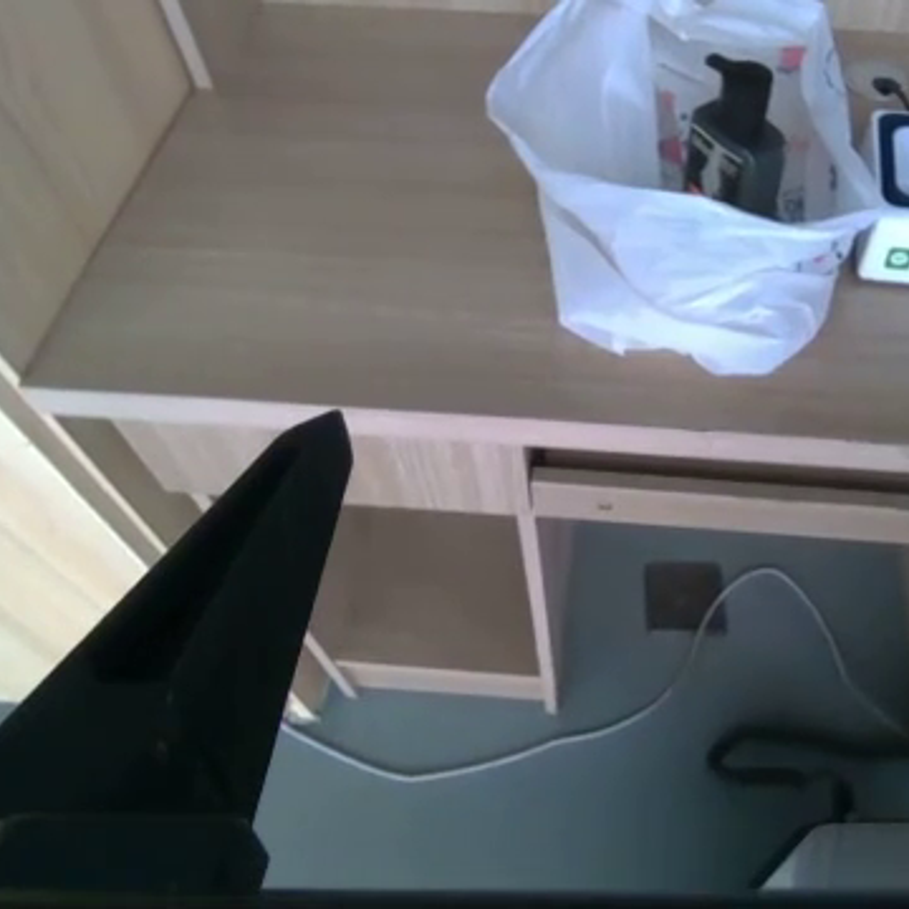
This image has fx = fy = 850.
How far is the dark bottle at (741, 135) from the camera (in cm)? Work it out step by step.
Physical size: about 5.9 cm
Opposite edges: (689, 127), (784, 142)
Size in the image = sqrt((784 - 689)^2 + (142 - 127)^2) = 96 px
Distance = focal length * physical size / size in the image = 850 * 5.9 / 96 = 52.2 cm
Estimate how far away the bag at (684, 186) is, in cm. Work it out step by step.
Physical size: about 20.5 cm
Opposite edges: (539, 186), (874, 186)
Size in the image = 874 - 539 = 335 px
Distance = focal length * physical size / size in the image = 850 * 20.5 / 335 = 52.0 cm
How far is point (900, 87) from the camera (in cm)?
69.9
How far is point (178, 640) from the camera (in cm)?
8.7
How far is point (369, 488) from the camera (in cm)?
61.7
